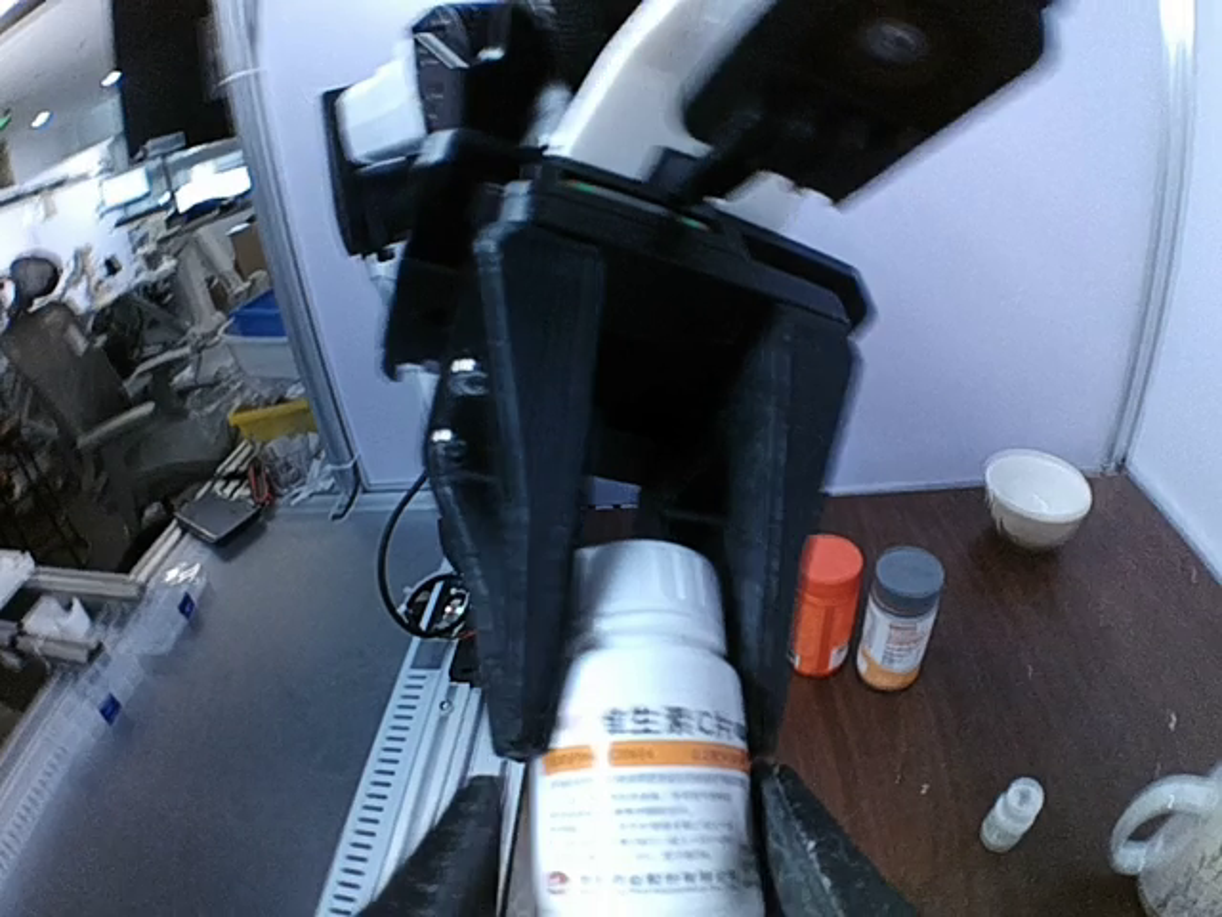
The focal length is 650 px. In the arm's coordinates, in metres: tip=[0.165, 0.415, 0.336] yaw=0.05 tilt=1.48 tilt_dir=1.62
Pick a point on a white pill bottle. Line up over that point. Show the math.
White pill bottle: at (642, 782)
Going straight down, the gripper lands at: (630, 801)
Gap right in the picture ~ 0.003 m
Gap up in the picture ~ -0.008 m, ignoring height (the point only appears above the landing spot because of the viewpoint)
Picture right, in the arm's axes = (cos(yaw), sin(yaw)) = (cos(0.05), sin(0.05)) = (0.999, 0.050)
Picture up, in the arm's axes = (-sin(yaw), cos(yaw)) = (-0.050, 0.999)
Move = gap right * picture right + gap up * picture up = 0.003 * (0.999, 0.050) + (-0.008) * (-0.050, 0.999) = (0.003, -0.008) m
Target = tip + move = (0.165, 0.415) + (0.003, -0.008) = (0.168, 0.407) m
Distance to move = sqrt(0.003**2 + (-0.008)**2) = 0.009 m
Lined up before the move (within 0.02 m)? 0.009 < 0.02, so yes
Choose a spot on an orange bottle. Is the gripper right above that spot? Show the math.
Orange bottle: at (829, 581)
Going straight down, the gripper lands at: (630, 801)
Gap right in the picture ~ 0.126 m
Gap up in the picture ~ 0.281 m
Picture right, in the arm's axes = (cos(yaw), sin(yaw)) = (cos(0.05), sin(0.05)) = (0.999, 0.050)
Picture up, in the arm's axes = (-sin(yaw), cos(yaw)) = (-0.050, 0.999)
Move = gap right * picture right + gap up * picture up = 0.126 * (0.999, 0.050) + 0.281 * (-0.050, 0.999) = (0.112, 0.287) m
Target = tip + move = (0.165, 0.415) + (0.112, 0.287) = (0.277, 0.702) m
Distance to move = sqrt(0.112**2 + 0.287**2) = 0.308 m
Lined up (within 0.02 m)? 0.308 >= 0.02, so no
